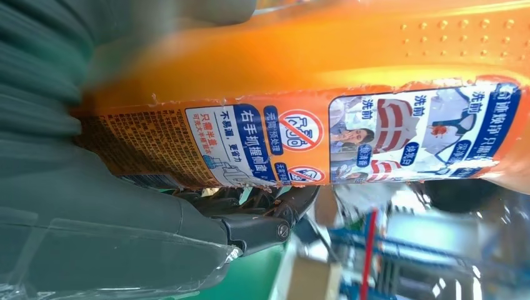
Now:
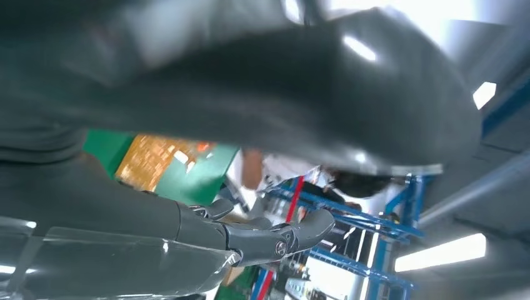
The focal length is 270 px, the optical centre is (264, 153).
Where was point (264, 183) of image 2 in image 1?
[341, 217]
